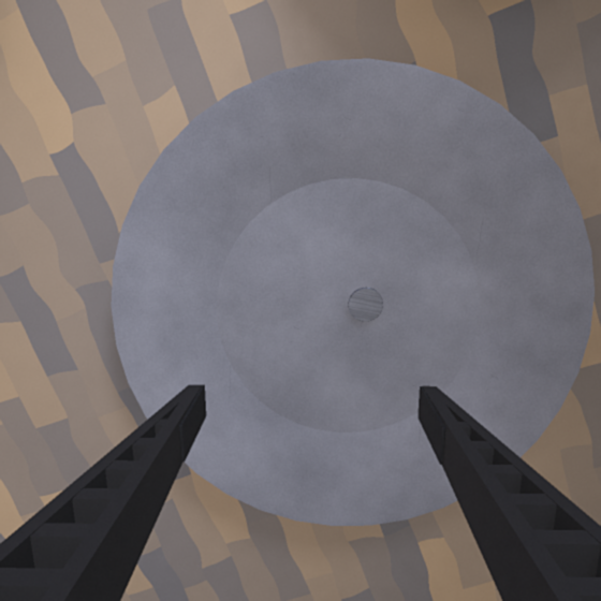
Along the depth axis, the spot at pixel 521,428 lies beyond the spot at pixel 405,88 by 0.04 m.
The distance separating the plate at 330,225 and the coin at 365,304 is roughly 0.04 m.
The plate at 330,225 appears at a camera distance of 0.24 m.
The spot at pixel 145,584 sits 0.30 m from the camera.
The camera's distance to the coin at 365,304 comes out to 0.25 m.
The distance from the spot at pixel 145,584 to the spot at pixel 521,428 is 0.25 m.
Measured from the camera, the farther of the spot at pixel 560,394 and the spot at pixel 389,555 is the spot at pixel 389,555.
